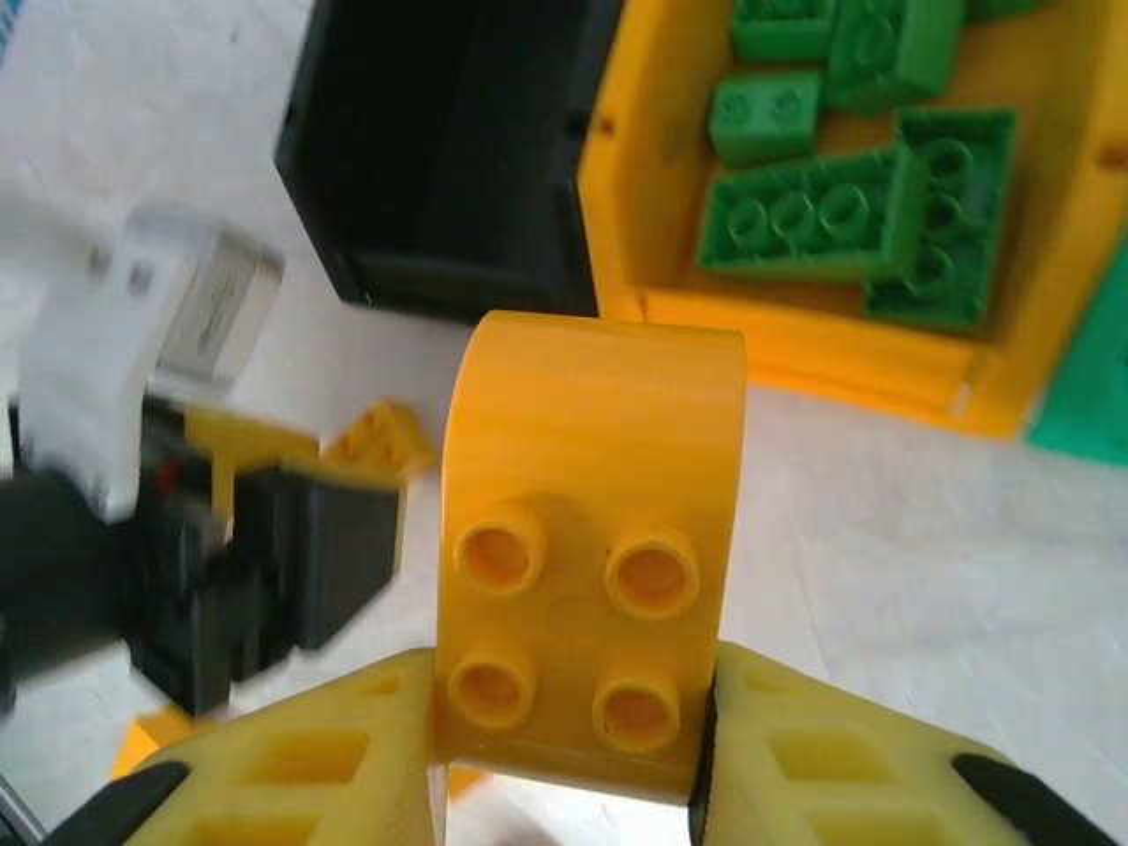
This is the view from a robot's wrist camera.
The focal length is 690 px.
**Question:** Is a small leftward camera yaw a good way to centre the orange container seen at (1051, 62)?
**Answer:** no

**Question:** Suppose a robot must pull the orange container seen at (1051, 62), not push it, so it ends up further off-centre in the image. Which side of the orange container seen at (1051, 62) should the gripper hold, left or right?
**Answer:** right

